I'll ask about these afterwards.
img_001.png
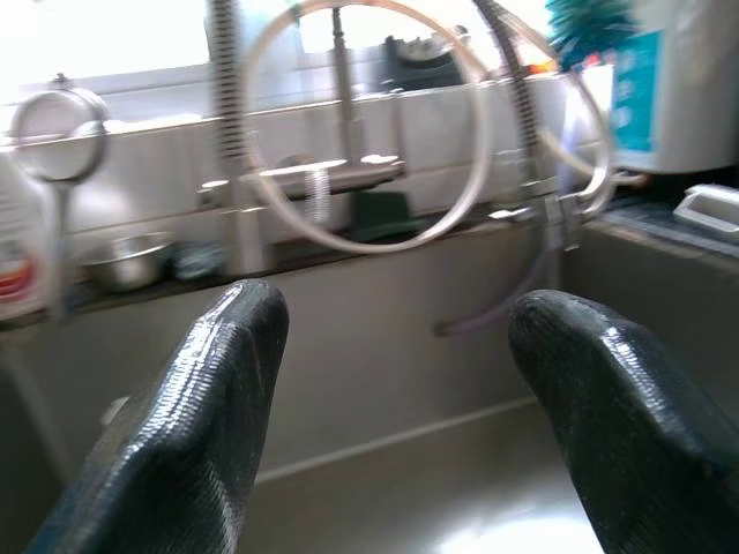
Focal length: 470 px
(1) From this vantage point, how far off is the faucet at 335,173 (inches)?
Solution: It's about 16.4 inches away.
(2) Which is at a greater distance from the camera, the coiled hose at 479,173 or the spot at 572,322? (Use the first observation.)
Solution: The coiled hose at 479,173, by depth.
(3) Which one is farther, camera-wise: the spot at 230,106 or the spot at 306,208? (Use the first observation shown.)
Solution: It would be the spot at 306,208.
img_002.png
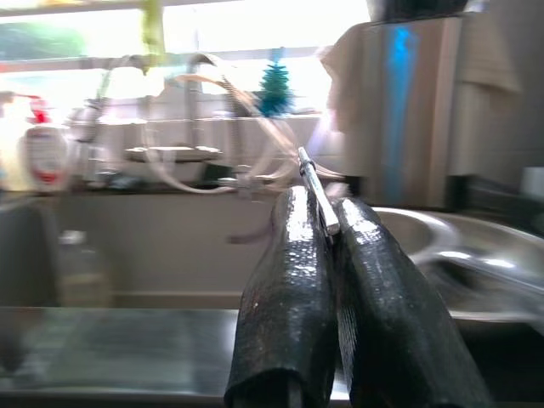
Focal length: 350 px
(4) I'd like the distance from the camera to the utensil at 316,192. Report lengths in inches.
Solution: Depth: 3.8 inches.
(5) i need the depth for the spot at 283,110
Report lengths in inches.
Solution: 20.3 inches, roughly.
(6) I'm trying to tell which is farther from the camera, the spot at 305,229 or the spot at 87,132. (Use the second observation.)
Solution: The spot at 87,132, by depth.
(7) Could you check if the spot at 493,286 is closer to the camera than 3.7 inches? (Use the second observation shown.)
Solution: No
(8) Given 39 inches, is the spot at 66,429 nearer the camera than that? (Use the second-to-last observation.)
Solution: Yes
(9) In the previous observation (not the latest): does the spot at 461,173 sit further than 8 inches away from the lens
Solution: Yes
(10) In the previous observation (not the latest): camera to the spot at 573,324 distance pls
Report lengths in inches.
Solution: About 3.1 inches from the camera.
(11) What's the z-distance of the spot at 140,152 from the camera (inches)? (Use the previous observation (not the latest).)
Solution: Maybe 16.1 inches.
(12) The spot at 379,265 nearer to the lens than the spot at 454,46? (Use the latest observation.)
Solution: Yes
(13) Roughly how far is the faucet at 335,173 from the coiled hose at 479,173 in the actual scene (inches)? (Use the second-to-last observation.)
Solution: My estimate is 5.8 inches.
